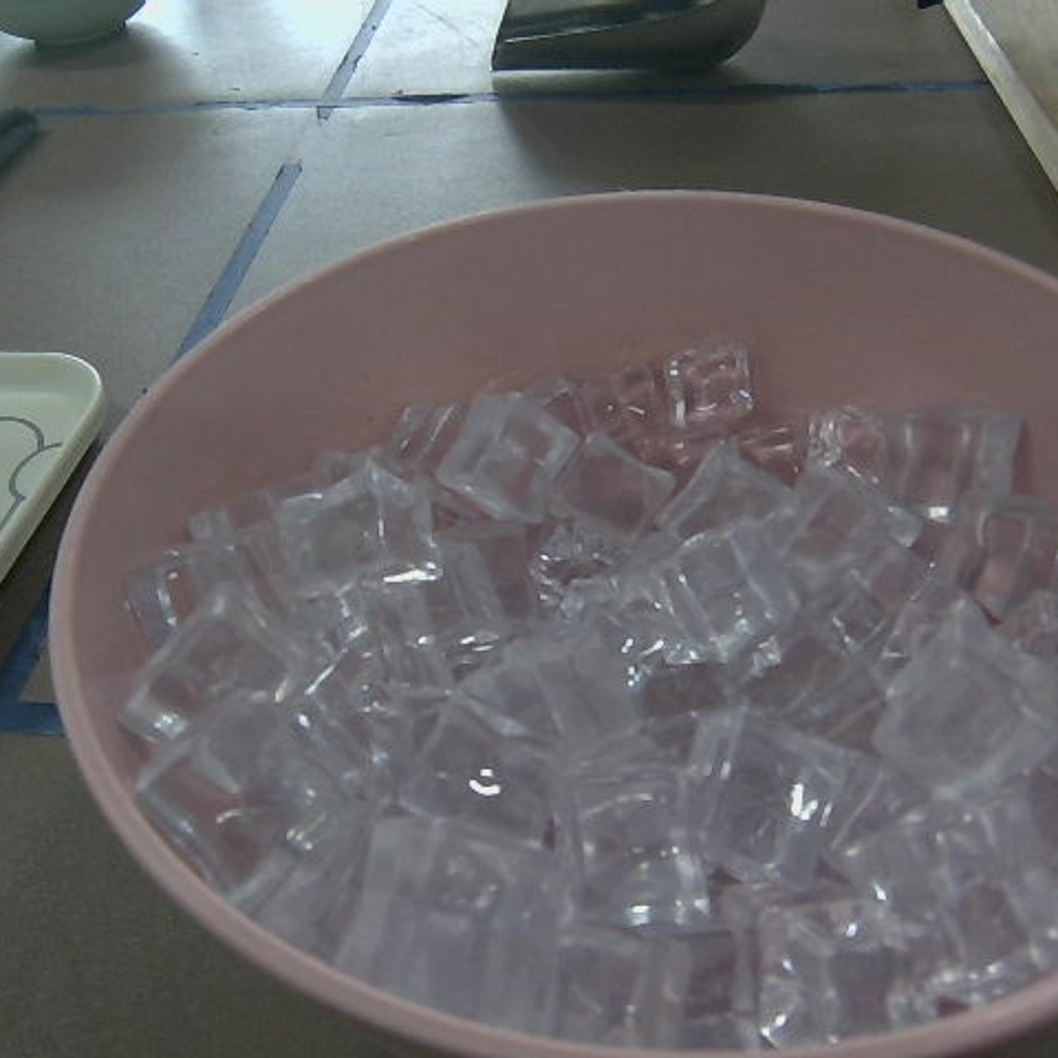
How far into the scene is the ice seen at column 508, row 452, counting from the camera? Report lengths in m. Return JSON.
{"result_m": 0.242}
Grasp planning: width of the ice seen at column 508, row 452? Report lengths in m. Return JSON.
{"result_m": 0.026}
